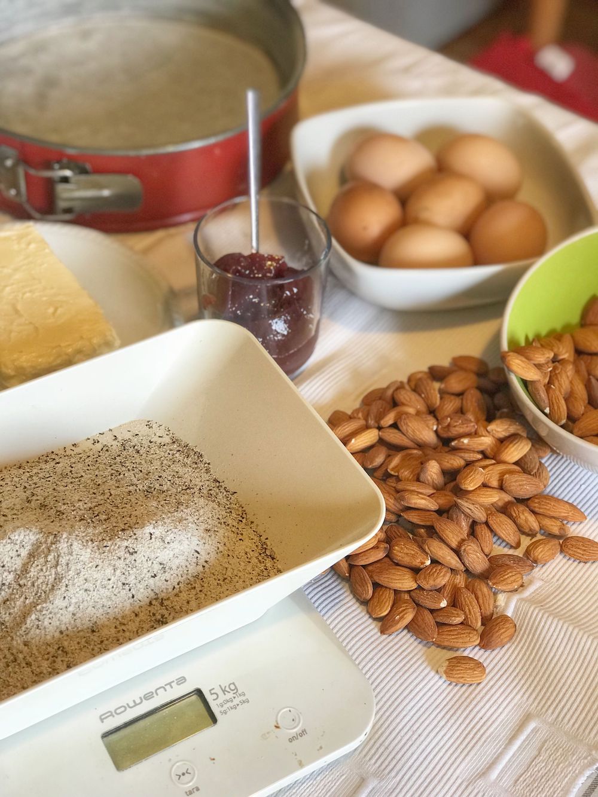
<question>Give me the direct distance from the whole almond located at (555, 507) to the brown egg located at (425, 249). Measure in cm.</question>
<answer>~16.0 cm</answer>
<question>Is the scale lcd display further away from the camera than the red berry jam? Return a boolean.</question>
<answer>False</answer>
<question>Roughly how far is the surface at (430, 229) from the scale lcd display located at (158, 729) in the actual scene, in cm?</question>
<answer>~30.4 cm</answer>
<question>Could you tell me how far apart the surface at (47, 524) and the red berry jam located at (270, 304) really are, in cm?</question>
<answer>~16.5 cm</answer>
